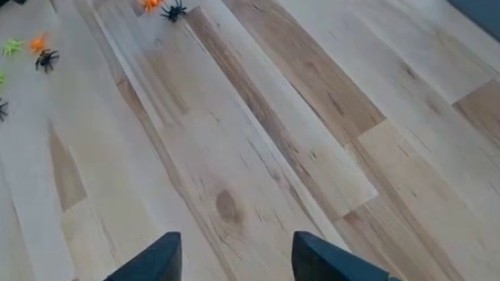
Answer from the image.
If I widen the canvas only on the side where the dark spider at (x=177, y=9) lies relative to the gripper, do I extend the left or right edge?
Answer: left
Which way should the orange spider at (x=148, y=2) slide to reach the nearer side edge of the photo, left or right?
Answer: left
If you stood beside the camera facing the same way as the lens, which side is the orange spider at (x=148, y=2) on, right or left?
Answer: left
